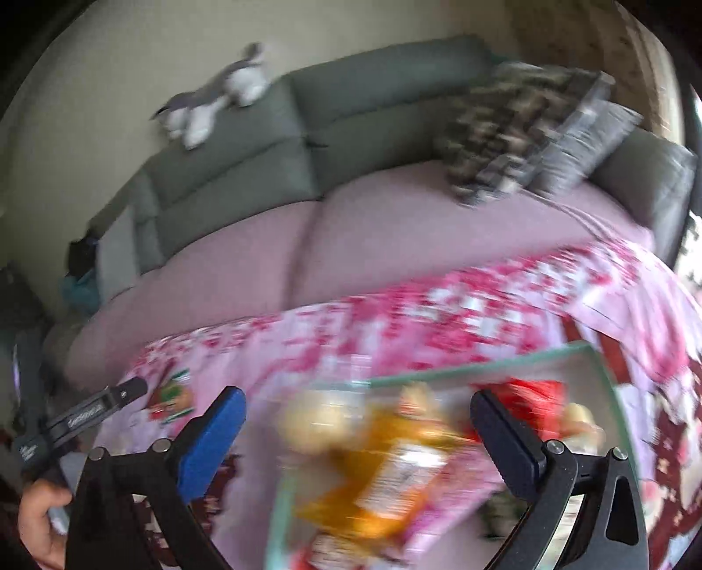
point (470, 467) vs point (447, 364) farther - point (447, 364)
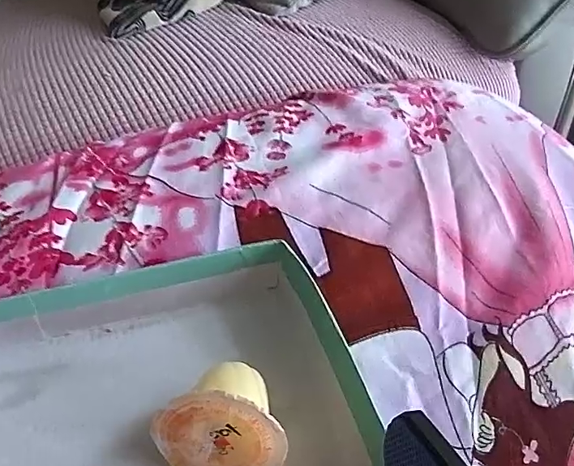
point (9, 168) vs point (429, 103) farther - point (429, 103)
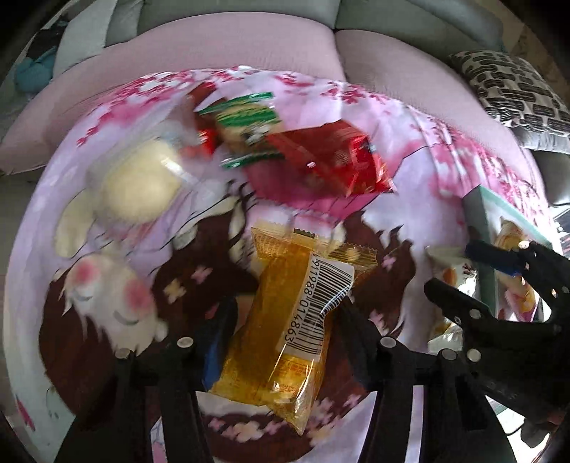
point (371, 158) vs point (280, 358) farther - point (371, 158)
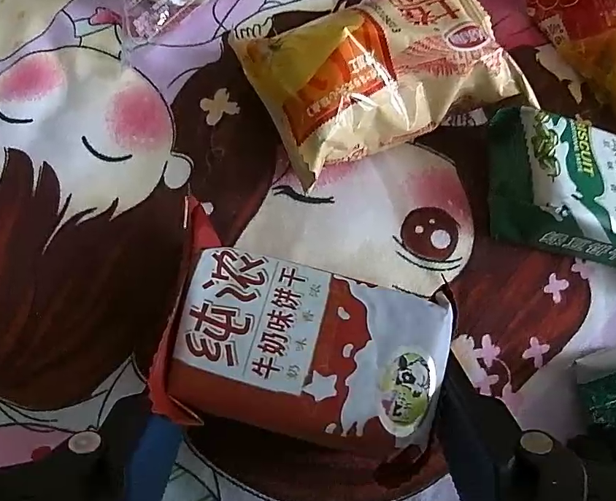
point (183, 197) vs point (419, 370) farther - point (183, 197)
